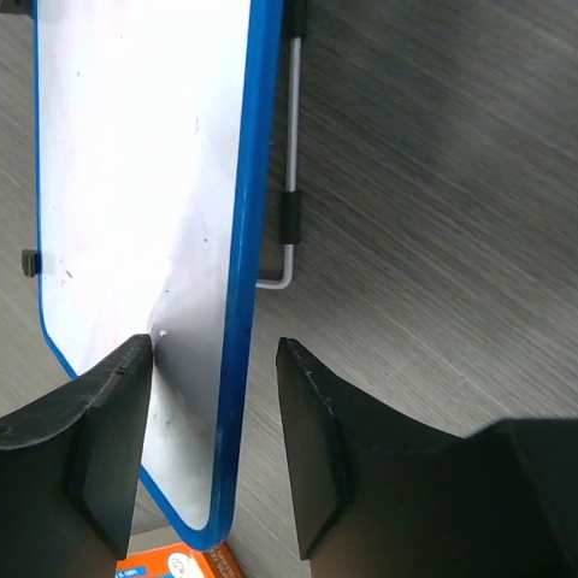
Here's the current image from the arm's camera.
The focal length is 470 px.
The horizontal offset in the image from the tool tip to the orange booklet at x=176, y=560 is 2.6 centimeters left.
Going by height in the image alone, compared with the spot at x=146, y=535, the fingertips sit higher.
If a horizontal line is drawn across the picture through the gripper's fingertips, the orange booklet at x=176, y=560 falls below it.
